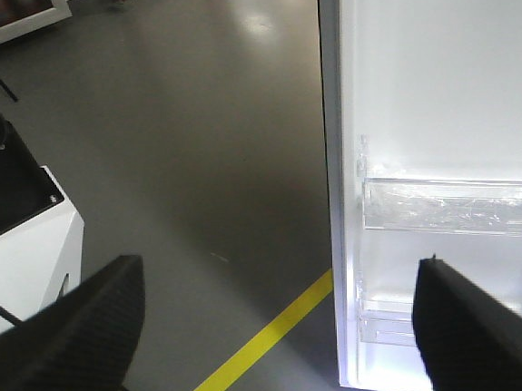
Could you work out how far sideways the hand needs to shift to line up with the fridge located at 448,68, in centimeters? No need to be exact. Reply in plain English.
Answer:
The side offset from the fingertips to the fridge located at 448,68 works out to 18 cm to the right.
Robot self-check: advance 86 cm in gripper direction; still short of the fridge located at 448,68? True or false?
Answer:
False.
